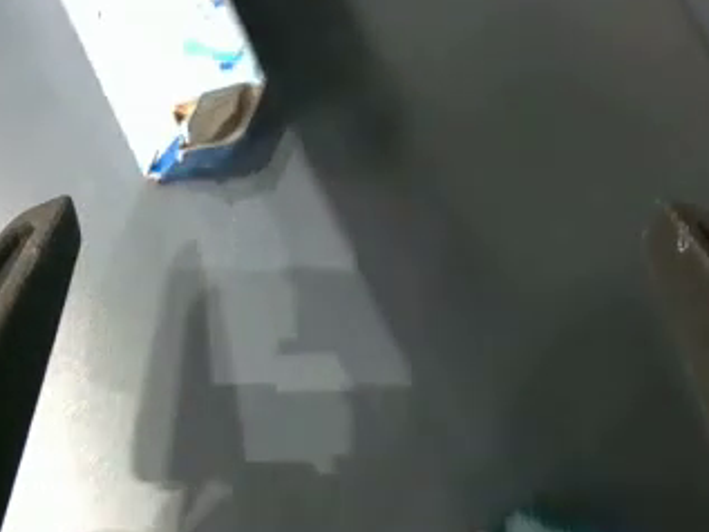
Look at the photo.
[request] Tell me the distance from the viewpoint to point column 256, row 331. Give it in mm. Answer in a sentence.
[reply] The camera is 206mm from point column 256, row 331.
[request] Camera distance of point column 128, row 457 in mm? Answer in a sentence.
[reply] The camera is 187mm from point column 128, row 457.
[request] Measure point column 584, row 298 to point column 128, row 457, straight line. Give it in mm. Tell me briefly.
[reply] Roughly 148mm in a straight line.
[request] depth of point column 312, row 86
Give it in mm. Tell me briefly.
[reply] About 230mm.
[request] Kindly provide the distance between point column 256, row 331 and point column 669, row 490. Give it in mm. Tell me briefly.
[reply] Around 138mm.
